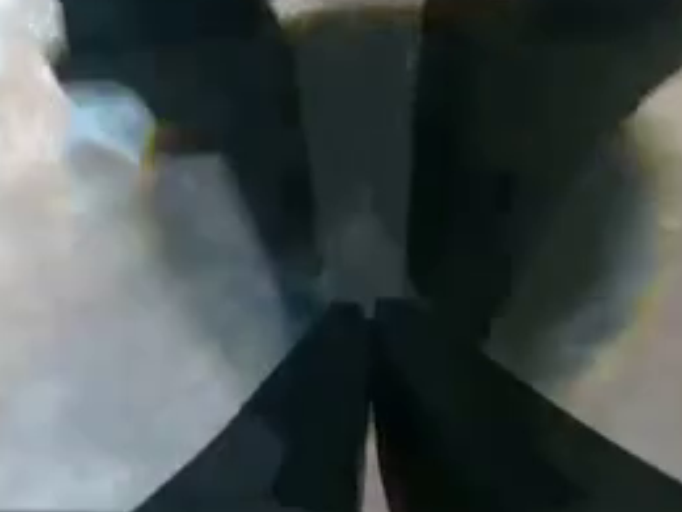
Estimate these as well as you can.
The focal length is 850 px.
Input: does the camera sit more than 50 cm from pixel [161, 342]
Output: no
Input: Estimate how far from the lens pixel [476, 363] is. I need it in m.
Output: 0.087 m
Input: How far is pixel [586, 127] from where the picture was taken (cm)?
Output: 14.7 cm
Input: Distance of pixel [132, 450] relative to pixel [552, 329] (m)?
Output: 0.127 m
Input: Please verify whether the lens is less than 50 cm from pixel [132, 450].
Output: yes
